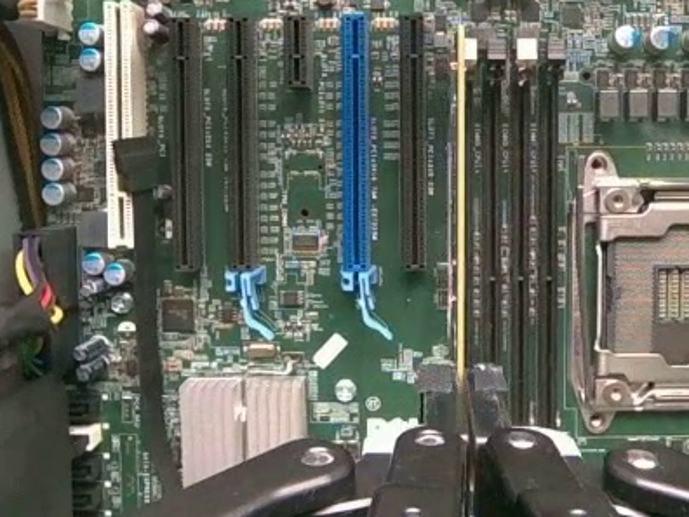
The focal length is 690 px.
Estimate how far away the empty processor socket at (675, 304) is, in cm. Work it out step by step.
Actual span ≈ 8.3 cm
Endpoints: (675, 180), (675, 409)
Apparent span = 409 − 180 = 229 px
Depth = focal length × actual span ÷ apparent span = 690 × 8.3 ÷ 229 = 25.0 cm
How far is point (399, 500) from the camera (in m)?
0.09
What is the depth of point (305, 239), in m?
0.25
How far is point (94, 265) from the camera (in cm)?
24.3
